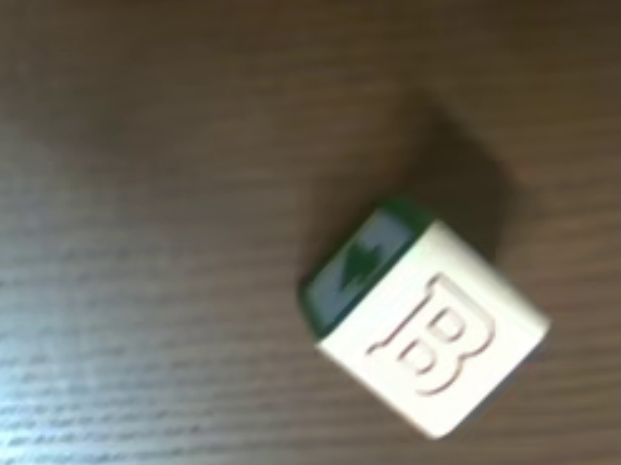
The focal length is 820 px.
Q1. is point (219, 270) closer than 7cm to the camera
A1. no

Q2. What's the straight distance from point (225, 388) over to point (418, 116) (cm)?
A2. 6.9

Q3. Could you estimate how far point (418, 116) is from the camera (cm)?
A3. 16.9

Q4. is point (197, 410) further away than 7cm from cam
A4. yes

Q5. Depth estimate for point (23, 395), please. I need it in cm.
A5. 16.6

